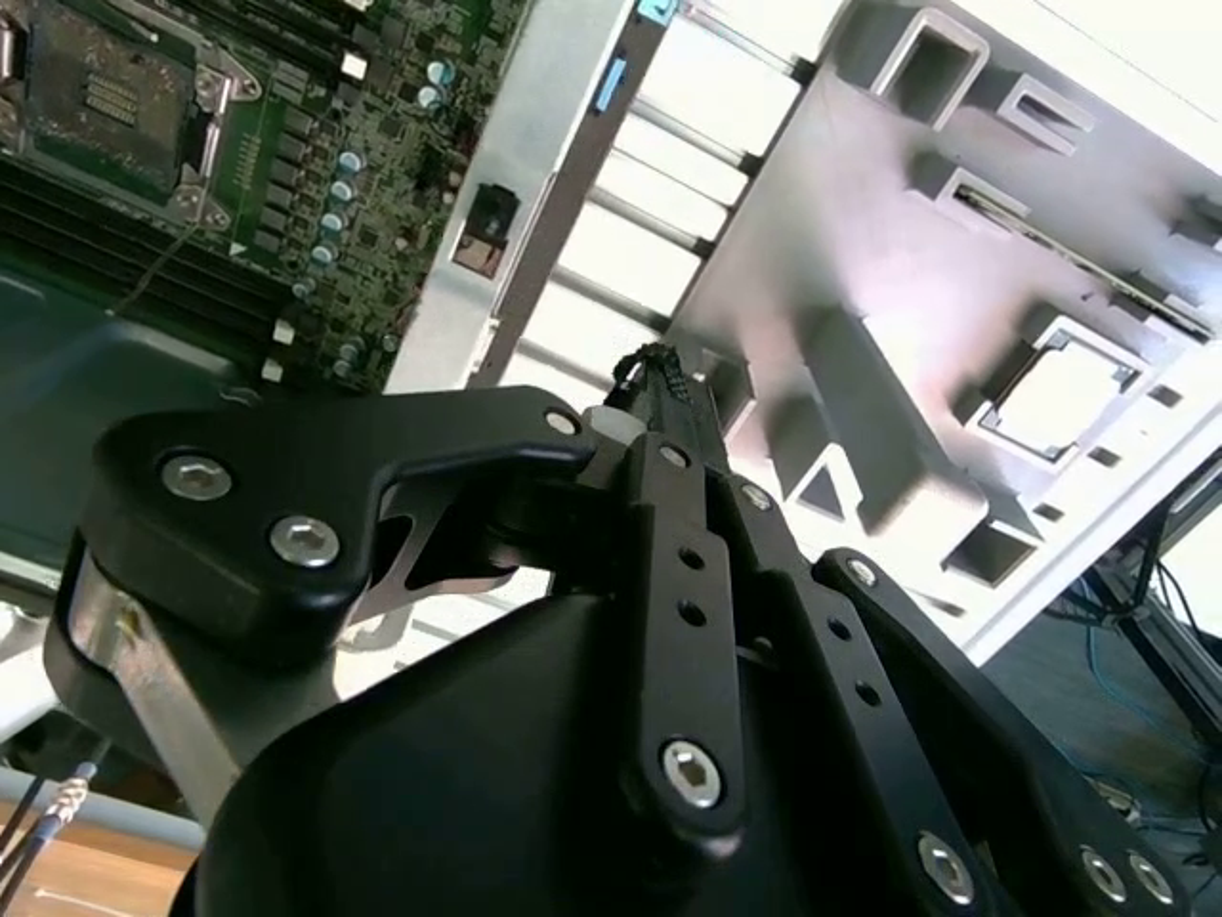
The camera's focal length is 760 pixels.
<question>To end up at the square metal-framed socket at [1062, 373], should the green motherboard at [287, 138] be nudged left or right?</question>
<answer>Right.</answer>
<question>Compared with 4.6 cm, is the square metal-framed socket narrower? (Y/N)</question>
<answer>N.</answer>
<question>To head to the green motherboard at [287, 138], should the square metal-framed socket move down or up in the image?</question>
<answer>Up.</answer>
